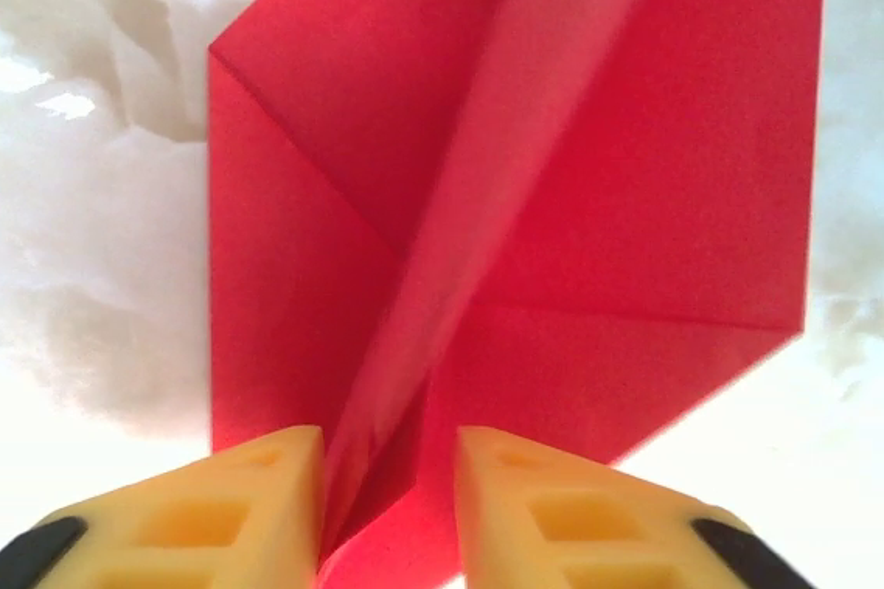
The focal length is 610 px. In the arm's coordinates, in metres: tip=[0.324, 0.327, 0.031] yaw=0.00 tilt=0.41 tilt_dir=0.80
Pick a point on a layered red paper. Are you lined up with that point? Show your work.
Layered red paper: pixel (513, 117)
Going straight down, the gripper lands at: (379, 434)
Error right in the image ≈ 0.029 m
Error up in the image ≈ 0.051 m
Image right, in the arm's axes = (cos(yaw), sin(yaw)) = (cos(0.00), sin(0.00)) = (1.000, 0.000)
Image up, in the arm's axes = (-sin(yaw), cos(yaw)) = (0.000, 1.000)
Move = error right × image right + error up × image up = 0.029 × (1.000, 0.000) + 0.051 × (0.000, 1.000) = (0.029, 0.051) m
New position = tip + move = (0.324, 0.327) + (0.029, 0.051) = (0.353, 0.378) m
Distance to move = √(0.029² + 0.051²) = 0.059 m
Lined up (within 0.02 m)? 0.059 ≥ 0.02, so no
